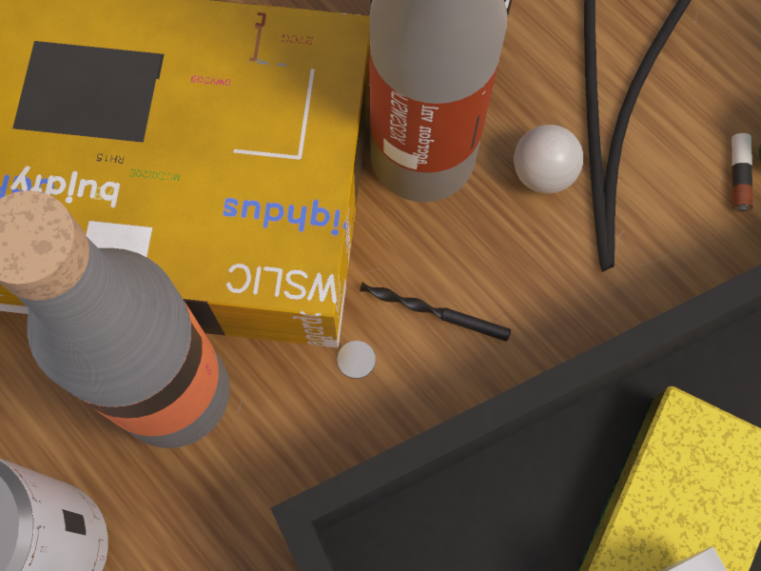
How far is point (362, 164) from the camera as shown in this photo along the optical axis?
1.826 ft

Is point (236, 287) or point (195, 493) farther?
point (195, 493)

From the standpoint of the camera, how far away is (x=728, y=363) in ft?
1.71

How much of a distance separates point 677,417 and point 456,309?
127 mm

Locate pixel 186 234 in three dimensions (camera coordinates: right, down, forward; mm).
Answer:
(-94, -25, 477)

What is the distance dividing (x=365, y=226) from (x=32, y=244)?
26.9 cm

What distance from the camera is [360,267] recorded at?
53.8cm

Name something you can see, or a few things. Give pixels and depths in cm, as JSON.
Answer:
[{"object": "coin", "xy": [356, 359], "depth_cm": 52.0}, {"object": "ball", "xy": [548, 159], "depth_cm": 51.9}]

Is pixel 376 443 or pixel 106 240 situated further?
pixel 376 443

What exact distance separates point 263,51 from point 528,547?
0.29 m

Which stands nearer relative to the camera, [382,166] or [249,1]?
[382,166]

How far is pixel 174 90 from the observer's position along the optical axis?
501 mm

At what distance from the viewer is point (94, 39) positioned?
51.0cm

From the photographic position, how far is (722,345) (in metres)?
0.52

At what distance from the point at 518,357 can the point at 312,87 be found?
178 millimetres

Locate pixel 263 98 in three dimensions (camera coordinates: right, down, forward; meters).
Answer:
(-0.060, -0.095, 0.500)

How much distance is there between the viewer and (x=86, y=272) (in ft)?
1.03

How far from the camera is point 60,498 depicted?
1.410ft
